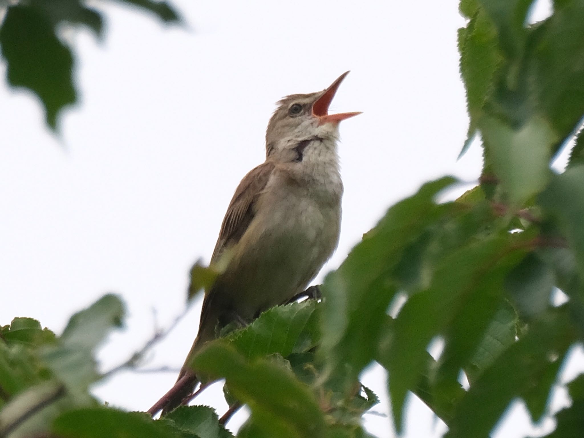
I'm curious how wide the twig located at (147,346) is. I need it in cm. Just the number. 0.3
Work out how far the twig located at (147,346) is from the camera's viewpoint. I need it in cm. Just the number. 54.2
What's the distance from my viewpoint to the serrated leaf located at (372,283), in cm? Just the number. 57.2
